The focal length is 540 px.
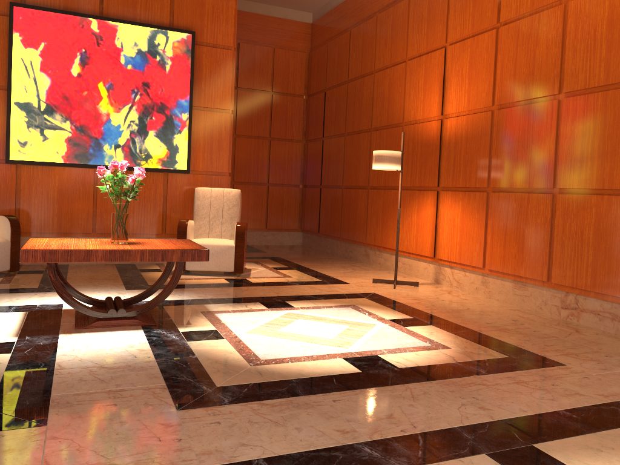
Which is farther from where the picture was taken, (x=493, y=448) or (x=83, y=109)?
(x=83, y=109)

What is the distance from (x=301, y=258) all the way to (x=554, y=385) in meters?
5.19

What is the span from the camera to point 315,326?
386 centimetres

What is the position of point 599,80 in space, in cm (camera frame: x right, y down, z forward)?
(226, -102, 418)

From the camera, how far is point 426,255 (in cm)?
619

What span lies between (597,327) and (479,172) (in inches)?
73.4

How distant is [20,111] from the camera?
588cm

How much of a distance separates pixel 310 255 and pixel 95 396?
5926 mm

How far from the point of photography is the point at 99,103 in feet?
20.3

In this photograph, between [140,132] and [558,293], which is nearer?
[558,293]

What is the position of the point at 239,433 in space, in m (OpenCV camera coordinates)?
(-0.28, 0.88, 2.12)

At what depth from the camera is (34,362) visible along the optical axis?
2820 mm

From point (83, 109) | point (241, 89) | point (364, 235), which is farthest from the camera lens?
point (241, 89)

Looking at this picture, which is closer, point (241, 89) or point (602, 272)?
point (602, 272)

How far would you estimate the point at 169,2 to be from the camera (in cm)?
650

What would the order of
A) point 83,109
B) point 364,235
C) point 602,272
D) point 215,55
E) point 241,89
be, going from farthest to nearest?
point 241,89, point 364,235, point 215,55, point 83,109, point 602,272

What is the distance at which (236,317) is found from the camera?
4022mm

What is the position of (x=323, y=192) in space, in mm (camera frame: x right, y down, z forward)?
(215, -311, 8867)

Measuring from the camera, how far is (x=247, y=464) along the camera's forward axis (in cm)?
188

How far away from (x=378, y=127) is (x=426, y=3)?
5.56ft

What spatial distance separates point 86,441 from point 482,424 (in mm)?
1599

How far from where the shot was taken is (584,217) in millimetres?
4266

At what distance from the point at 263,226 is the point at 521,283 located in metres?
5.28
